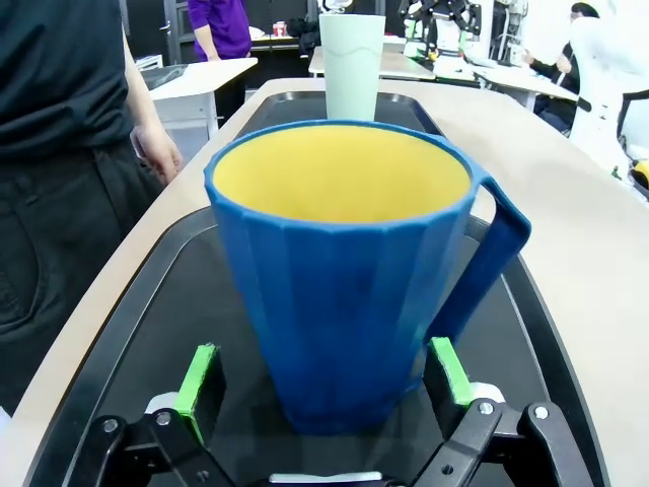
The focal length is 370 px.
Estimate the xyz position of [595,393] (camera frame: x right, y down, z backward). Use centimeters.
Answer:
(15.7, 8.3, -15.9)

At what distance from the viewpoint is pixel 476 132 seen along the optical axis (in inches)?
20.27

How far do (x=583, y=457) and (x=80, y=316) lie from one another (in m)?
0.307

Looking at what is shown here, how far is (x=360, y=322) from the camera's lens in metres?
0.094

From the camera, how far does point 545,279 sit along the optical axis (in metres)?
0.239

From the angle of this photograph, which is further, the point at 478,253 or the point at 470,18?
the point at 470,18

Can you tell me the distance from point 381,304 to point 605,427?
0.169 metres

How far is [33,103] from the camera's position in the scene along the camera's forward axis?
24.0cm

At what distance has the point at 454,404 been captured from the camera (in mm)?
97

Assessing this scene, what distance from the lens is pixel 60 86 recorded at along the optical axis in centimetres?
26.1

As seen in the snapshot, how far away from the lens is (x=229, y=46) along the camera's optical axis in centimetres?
186.7

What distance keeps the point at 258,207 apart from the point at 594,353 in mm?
218

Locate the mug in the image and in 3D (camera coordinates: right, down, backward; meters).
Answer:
[345,275], at (0.005, 0.006, -0.082)

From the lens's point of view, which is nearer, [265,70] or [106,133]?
[106,133]

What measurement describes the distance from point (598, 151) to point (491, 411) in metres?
0.864

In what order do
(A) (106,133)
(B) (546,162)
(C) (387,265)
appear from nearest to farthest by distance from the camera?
1. (C) (387,265)
2. (A) (106,133)
3. (B) (546,162)

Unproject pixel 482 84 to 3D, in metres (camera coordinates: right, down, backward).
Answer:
(0.801, -0.834, -1.616)

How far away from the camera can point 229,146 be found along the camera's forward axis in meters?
0.114
